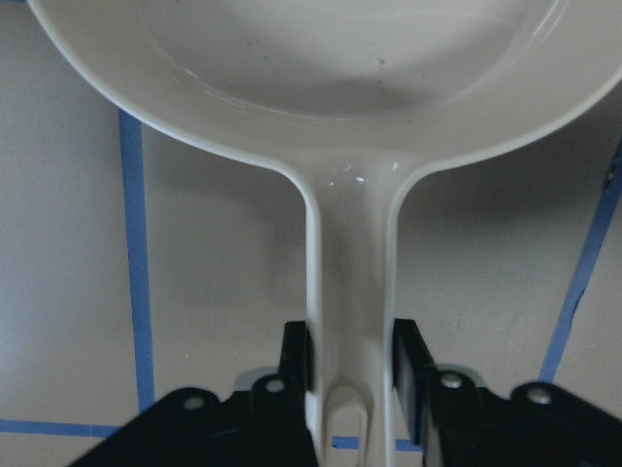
1. How far into the scene is pixel x=94, y=60, counting from the camera? (Unit: centimeters) No need to be exact.
15 cm
2. Determine whether pixel x=375, y=359 is located at a distance greater than 40 cm from the camera.
No
3. Find the distance between pixel x=185, y=390 and the camera. (Unit: centimeters) No need to be exact.
10 cm
4. Does the camera see pixel x=465, y=59 from a shorter distance than pixel x=301, y=440?
No
